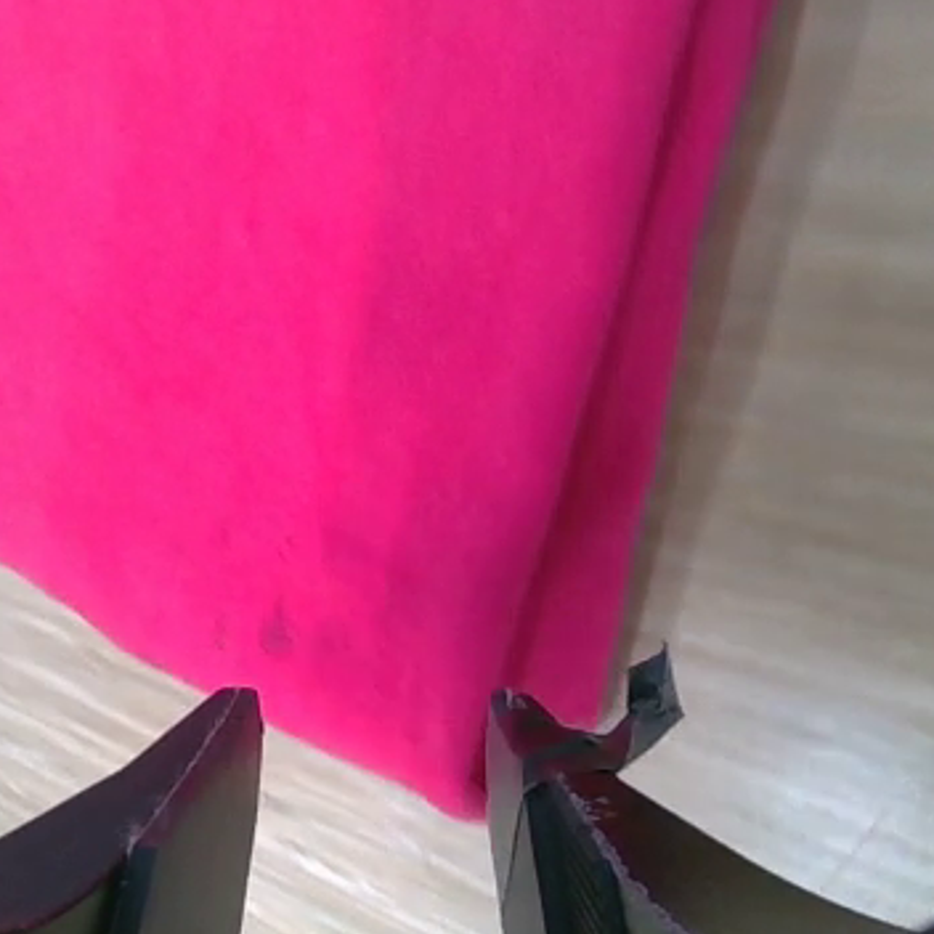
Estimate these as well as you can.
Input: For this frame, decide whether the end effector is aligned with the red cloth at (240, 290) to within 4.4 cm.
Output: yes
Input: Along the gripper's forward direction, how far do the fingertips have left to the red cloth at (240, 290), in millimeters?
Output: roughly 79 mm
